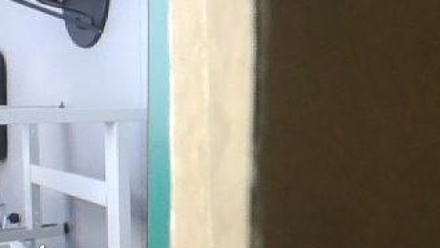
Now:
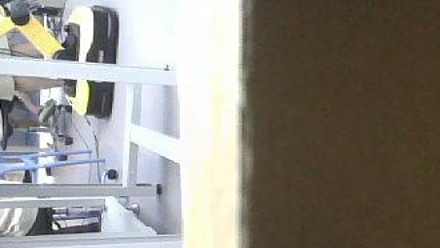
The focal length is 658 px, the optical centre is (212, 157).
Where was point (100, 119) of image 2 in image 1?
out of view
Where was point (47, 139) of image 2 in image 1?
out of view
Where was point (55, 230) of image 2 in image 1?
out of view
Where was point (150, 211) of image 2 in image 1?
out of view
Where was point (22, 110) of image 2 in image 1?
out of view
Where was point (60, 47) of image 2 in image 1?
out of view
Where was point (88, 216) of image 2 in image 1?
out of view
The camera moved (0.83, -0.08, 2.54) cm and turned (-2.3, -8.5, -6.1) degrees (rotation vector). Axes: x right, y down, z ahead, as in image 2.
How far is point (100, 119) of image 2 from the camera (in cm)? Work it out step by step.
Same point in image 1: out of view, so can't triangulate
Depth by eye ≈ 390.5 cm
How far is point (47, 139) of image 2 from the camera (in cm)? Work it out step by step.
Same point in image 1: out of view, so can't triangulate
Depth by eye ≈ 466.1 cm
